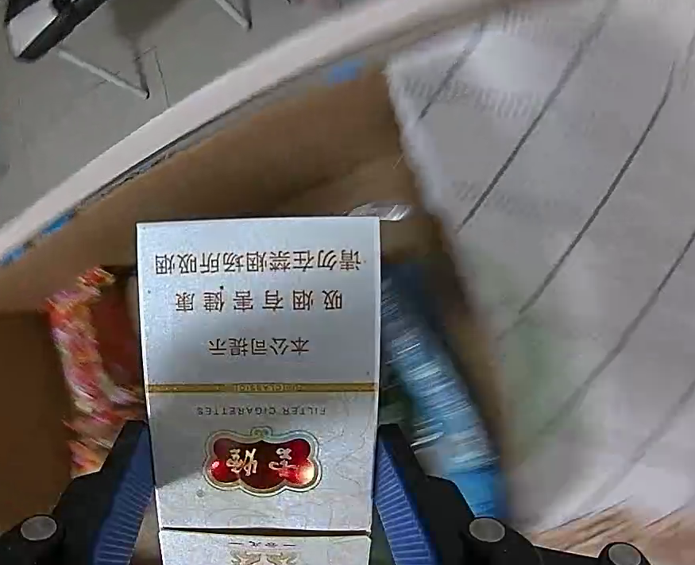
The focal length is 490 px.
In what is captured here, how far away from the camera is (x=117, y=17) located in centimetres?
119.3

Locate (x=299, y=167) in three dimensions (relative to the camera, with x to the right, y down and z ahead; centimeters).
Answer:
(-2.3, -5.7, 23.7)

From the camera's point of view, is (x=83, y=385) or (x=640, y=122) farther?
(x=83, y=385)

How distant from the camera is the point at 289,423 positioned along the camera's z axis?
100 mm

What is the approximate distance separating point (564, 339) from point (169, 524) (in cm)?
22.7

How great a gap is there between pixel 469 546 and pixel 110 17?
1.58 metres

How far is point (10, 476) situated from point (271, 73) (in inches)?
13.41

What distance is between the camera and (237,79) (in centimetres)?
30.6

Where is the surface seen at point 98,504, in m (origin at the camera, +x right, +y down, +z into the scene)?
(-0.042, 0.039, 0.070)

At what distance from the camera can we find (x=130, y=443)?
0.09 metres

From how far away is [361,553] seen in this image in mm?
102

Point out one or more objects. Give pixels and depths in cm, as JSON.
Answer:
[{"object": "silver-white cigarette pack", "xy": [260, 373], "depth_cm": 10.0}, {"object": "box", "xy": [2, 396], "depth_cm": 28.9}]

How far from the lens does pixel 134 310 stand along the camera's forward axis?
323mm

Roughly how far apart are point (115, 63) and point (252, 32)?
447 mm

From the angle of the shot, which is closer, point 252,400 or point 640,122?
point 252,400

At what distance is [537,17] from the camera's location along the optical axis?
25.1 centimetres

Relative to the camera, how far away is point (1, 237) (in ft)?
1.26

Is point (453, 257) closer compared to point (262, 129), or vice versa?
point (262, 129)
